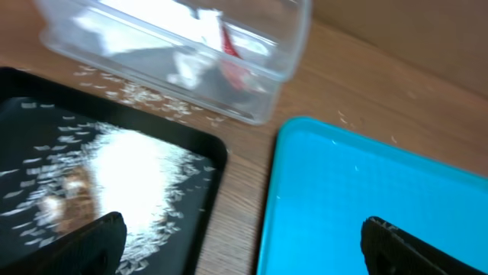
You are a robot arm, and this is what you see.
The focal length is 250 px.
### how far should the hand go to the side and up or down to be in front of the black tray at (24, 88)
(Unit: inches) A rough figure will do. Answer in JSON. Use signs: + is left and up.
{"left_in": 10, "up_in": 0}

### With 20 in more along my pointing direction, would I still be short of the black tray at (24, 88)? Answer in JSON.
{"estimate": false}

